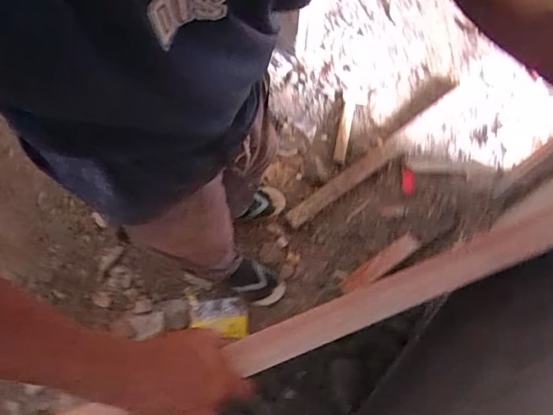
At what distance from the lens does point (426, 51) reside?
143.6cm

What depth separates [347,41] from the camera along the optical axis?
4.702 feet

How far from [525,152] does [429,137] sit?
0.280 meters

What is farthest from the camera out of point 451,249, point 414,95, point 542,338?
point 414,95

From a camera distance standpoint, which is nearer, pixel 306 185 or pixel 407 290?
pixel 407 290

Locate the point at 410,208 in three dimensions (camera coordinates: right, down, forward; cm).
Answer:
(41.1, 0.3, 132.1)

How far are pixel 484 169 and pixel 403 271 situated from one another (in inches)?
15.84

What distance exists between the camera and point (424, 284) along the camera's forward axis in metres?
1.229

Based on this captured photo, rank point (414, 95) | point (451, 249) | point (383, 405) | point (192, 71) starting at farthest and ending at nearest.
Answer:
1. point (414, 95)
2. point (451, 249)
3. point (383, 405)
4. point (192, 71)

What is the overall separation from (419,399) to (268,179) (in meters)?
0.741

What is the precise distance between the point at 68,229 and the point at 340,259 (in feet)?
2.753

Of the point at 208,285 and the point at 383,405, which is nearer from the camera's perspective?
the point at 383,405

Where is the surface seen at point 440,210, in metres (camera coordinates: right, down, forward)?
(0.494, 0.008, 1.298)

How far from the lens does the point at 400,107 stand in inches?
54.71

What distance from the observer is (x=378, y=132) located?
4.510ft

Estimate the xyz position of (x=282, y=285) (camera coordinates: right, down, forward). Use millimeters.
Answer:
(17, 226, 1266)

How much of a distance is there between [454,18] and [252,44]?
1.273m

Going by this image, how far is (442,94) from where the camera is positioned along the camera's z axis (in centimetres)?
136.7

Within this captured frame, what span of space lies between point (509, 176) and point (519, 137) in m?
0.150

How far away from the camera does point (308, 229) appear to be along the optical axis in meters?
1.329

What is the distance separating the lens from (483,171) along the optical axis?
130.7 centimetres

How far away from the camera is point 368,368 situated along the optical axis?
121.2cm
